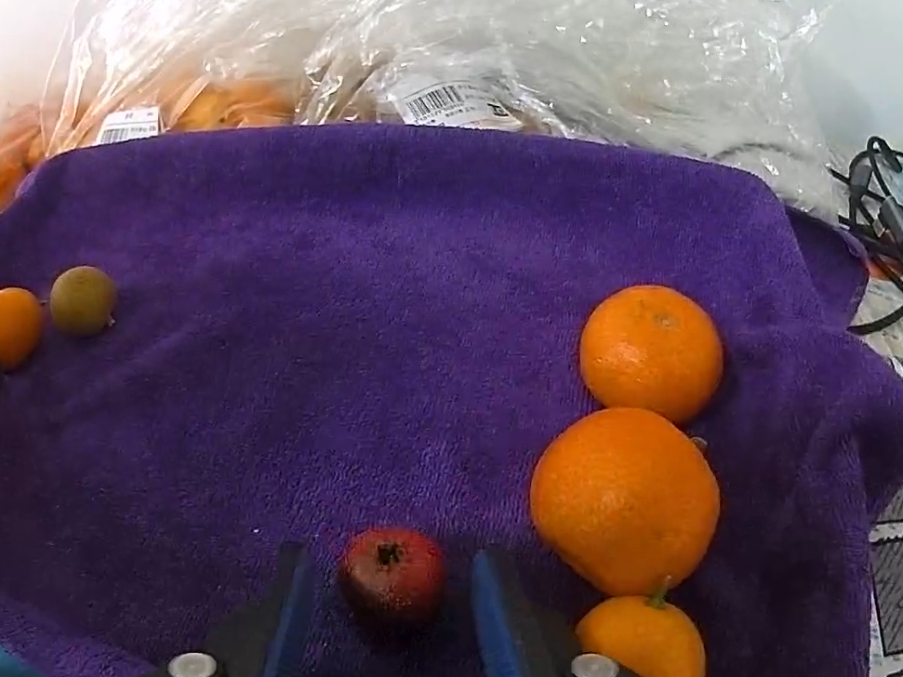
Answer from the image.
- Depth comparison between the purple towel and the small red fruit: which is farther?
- The purple towel
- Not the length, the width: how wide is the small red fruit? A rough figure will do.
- 2 centimetres
